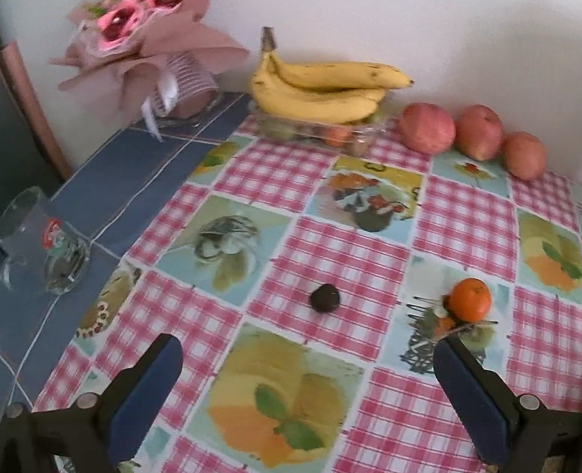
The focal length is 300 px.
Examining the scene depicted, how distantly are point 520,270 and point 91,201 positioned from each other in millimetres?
581

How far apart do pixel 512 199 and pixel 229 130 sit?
0.430 metres

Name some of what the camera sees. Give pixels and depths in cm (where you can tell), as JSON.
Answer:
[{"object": "small dark fruit", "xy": [325, 297], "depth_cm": 25.4}, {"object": "clear glass", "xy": [43, 240]}, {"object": "checked plastic tablecloth", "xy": [350, 245], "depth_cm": 30.4}]

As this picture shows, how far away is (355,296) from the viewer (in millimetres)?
270

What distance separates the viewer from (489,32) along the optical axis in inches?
10.73

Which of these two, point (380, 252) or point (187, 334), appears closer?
point (187, 334)

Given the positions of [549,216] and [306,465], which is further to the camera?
[549,216]

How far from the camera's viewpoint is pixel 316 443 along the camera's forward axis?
195 millimetres

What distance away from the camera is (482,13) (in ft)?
0.849

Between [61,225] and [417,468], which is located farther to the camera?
[61,225]

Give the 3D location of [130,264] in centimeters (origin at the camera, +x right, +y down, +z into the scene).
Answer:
(-18.6, 3.1, 31.4)

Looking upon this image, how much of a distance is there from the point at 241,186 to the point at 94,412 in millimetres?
330

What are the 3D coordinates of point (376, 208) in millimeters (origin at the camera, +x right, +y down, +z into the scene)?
(94, -32, 327)

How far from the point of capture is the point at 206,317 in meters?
0.270

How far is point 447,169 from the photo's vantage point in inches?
14.27

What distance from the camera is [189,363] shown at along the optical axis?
243 millimetres

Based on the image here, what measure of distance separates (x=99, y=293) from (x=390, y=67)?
45.6 cm

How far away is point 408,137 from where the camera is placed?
0.372 m
